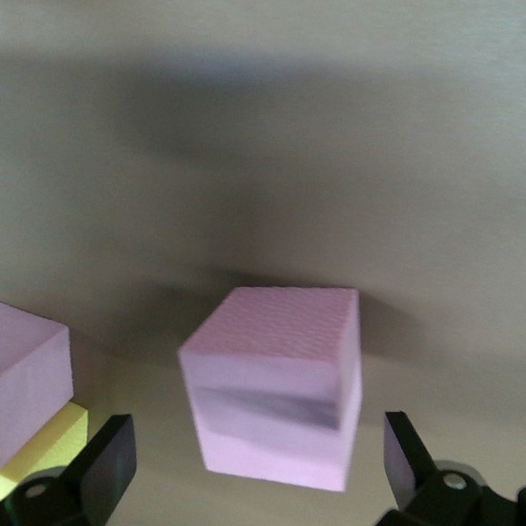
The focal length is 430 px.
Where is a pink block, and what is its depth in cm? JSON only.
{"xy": [275, 382], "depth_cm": 15.2}
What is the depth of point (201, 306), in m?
0.223
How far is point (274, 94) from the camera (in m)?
0.170
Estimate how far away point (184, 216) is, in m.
0.204
